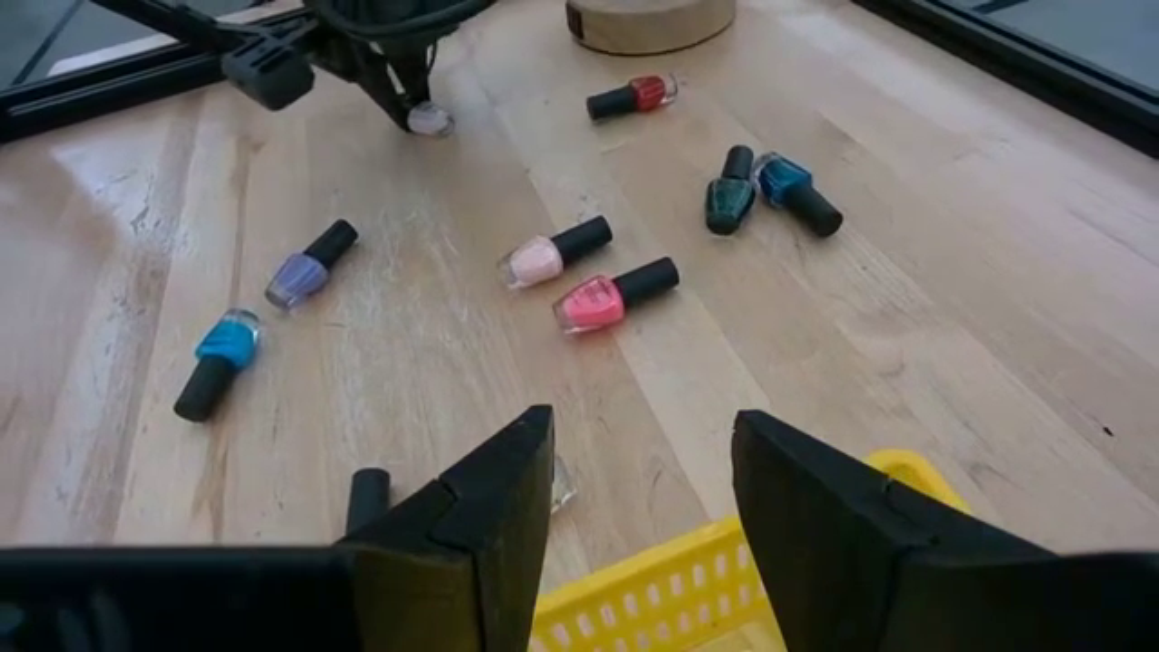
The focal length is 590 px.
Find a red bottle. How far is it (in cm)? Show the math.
Pixel: (593, 306)
Opposite edges: (560, 322), (675, 264)
Size in pixels = sqrt((675 - 560)^2 + (322 - 264)^2) = 129 px
Real size: about 6.2 cm
Distance from the camera = focal length * real size / size in pixels = 590 * 6.2 / 129 = 28.4 cm
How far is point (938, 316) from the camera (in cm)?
25.9
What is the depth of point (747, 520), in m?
0.10
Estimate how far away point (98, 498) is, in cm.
26.1
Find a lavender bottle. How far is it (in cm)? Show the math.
Pixel: (303, 272)
Opposite edges: (273, 304), (350, 227)
Size in pixels = sqrt((350 - 273)^2 + (304 - 227)^2) = 109 px
Real size: about 6.2 cm
Distance from the camera = focal length * real size / size in pixels = 590 * 6.2 / 109 = 33.6 cm
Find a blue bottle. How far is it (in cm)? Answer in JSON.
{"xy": [783, 180], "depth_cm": 31.3}
